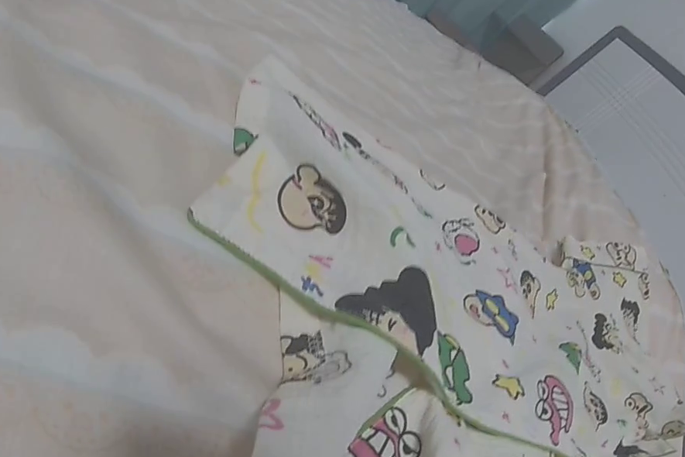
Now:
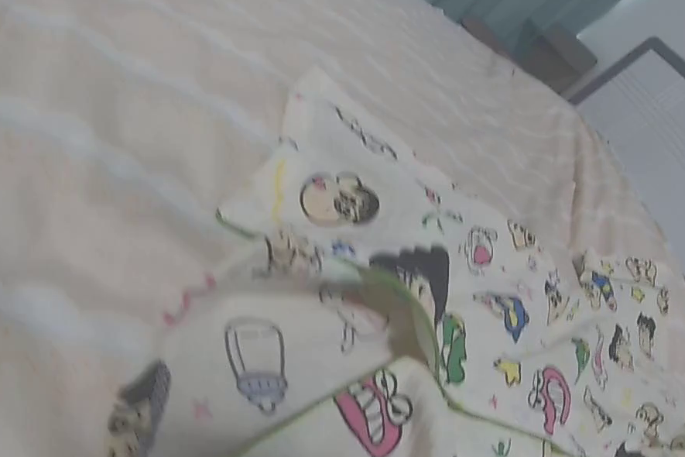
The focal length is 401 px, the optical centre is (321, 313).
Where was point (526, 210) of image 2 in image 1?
[496, 200]
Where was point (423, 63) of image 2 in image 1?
[386, 56]
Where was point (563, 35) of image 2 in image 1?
[528, 27]
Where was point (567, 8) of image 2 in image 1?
[532, 0]
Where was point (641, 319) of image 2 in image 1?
[625, 304]
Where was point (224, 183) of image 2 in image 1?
[164, 180]
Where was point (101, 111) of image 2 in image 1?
[29, 108]
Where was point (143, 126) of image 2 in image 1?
[74, 123]
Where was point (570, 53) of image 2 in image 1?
[536, 46]
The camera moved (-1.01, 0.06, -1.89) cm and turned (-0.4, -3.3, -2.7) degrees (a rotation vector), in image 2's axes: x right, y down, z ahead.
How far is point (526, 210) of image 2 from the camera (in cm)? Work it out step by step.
Match in image 1: (496, 200)
Lens distortion: too large to triangulate
Depth by eye ~ 43.8 cm
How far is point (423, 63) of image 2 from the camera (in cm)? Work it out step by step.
Match in image 1: (386, 56)
Lens distortion: too large to triangulate
Depth by eye ~ 51.2 cm
